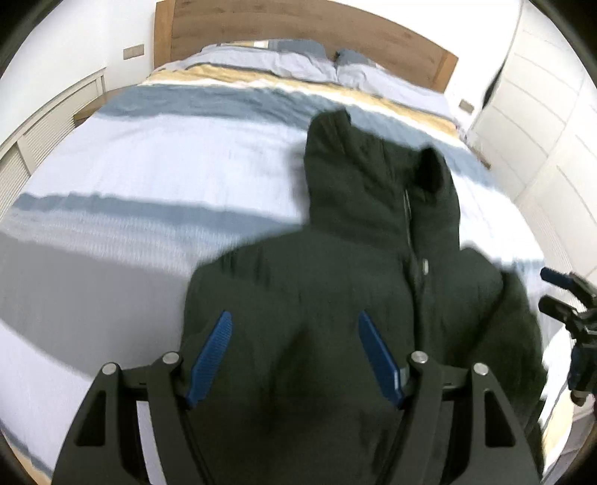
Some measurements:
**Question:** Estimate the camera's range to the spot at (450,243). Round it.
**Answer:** 12 inches

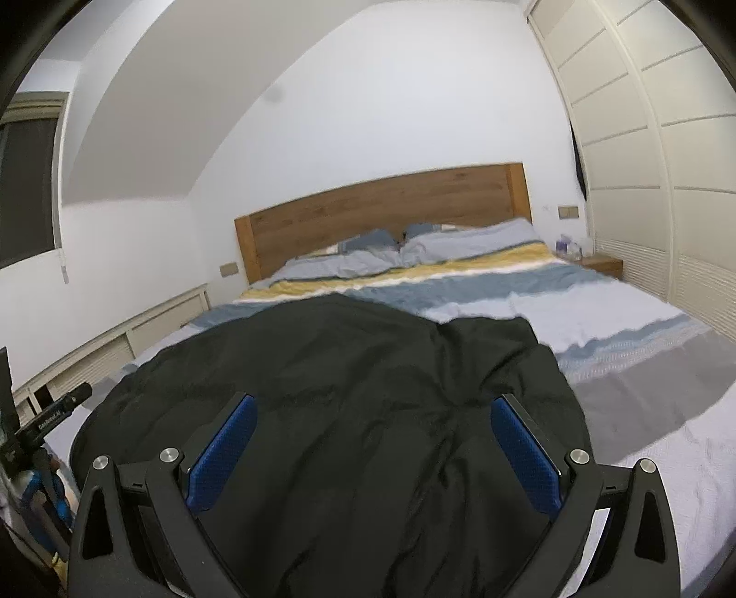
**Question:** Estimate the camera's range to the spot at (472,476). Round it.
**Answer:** 5 inches

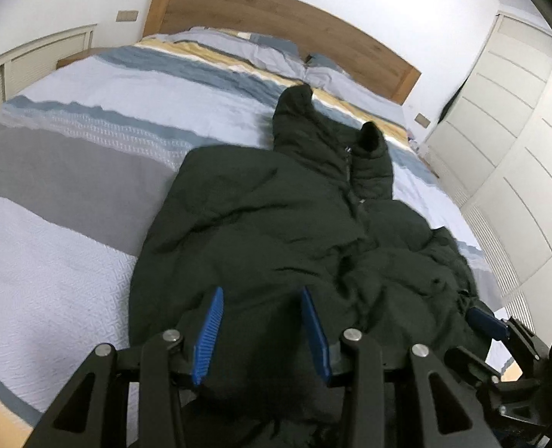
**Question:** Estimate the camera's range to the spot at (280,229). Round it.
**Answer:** 7 inches

